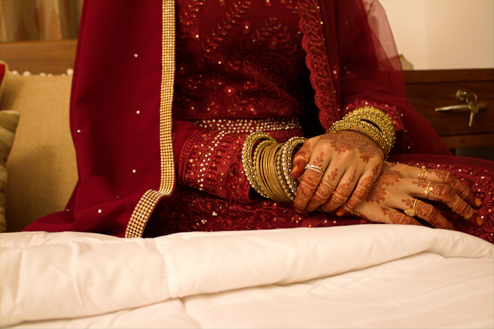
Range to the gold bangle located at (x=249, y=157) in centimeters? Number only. 41.2
